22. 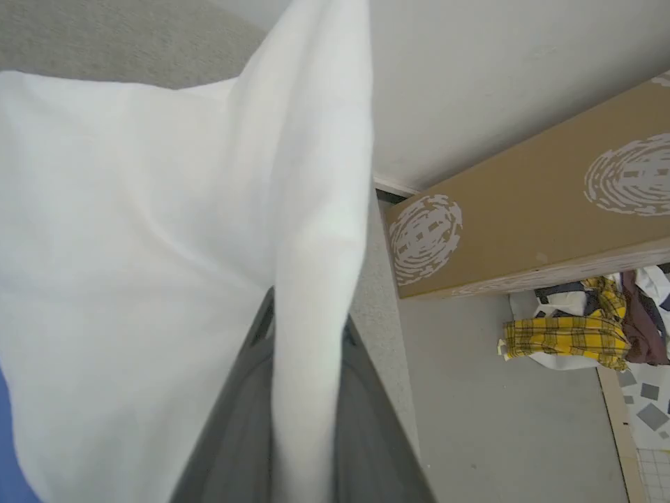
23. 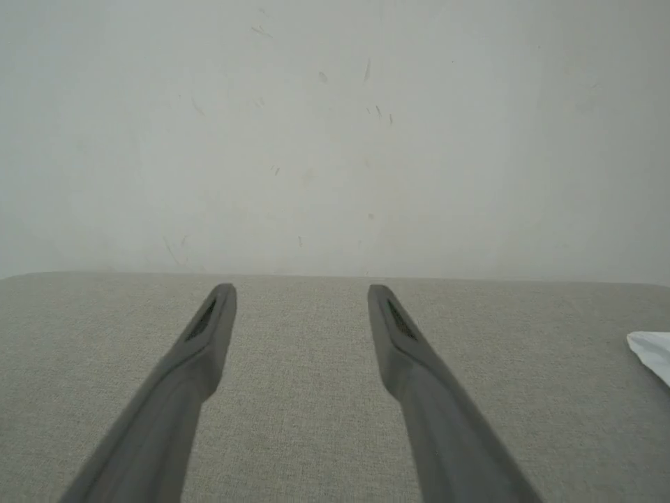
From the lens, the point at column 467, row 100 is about 508 mm away.
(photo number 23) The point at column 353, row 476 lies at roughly 216 mm from the camera.
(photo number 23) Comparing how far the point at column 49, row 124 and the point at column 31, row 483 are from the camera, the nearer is the point at column 31, row 483.
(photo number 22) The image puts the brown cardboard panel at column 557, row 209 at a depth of 660 mm.
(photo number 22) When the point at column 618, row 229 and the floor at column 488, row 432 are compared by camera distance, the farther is the floor at column 488, row 432.
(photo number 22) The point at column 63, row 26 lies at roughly 188 mm from the camera.
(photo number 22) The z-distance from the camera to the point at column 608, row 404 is 1522 mm.
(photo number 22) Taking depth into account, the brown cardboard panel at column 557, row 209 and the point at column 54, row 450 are 762 mm apart.
